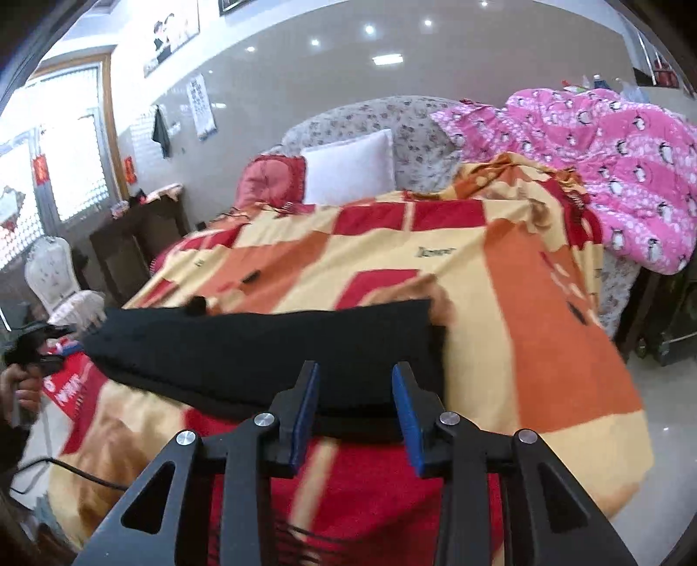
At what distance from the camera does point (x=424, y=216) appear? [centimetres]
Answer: ~41.6 centimetres.
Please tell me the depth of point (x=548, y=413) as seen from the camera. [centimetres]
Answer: ~13.3 centimetres.
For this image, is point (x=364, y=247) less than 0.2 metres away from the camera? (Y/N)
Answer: N.
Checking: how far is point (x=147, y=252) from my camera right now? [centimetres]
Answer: ~205.5 centimetres.
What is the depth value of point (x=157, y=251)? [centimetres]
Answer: ~202.7 centimetres.
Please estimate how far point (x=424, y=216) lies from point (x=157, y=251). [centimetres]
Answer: ~258.0 centimetres.
